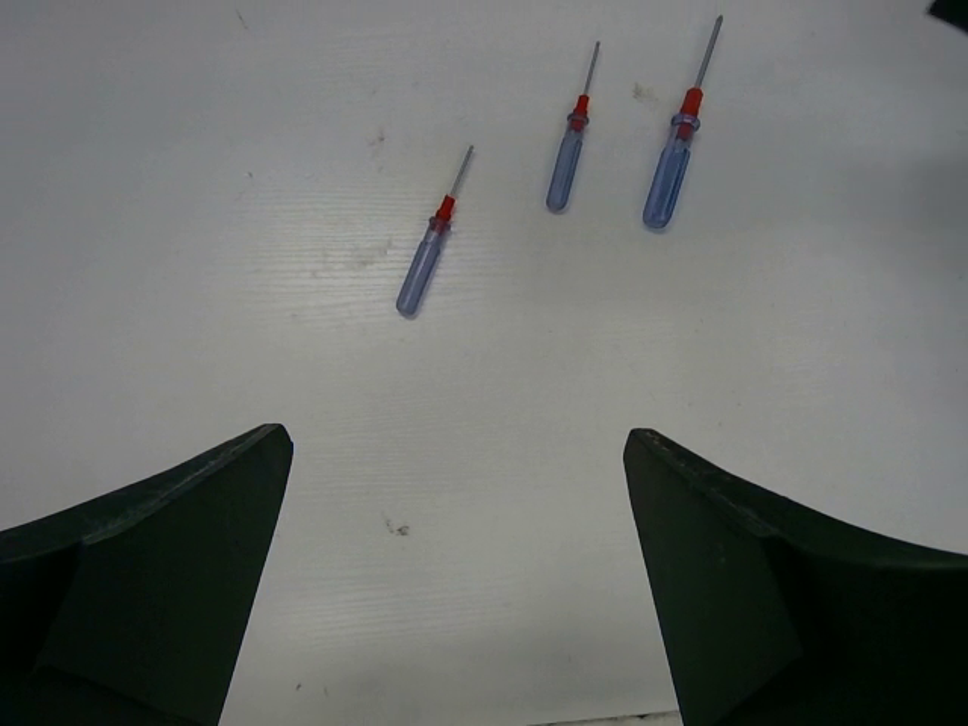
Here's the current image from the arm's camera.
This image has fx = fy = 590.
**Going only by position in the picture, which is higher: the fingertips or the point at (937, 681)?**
The fingertips.

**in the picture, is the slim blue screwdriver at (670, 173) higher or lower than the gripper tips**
Higher.

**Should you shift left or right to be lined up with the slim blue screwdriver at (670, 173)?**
Right.

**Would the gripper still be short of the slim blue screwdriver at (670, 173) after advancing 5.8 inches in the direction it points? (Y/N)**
Y.

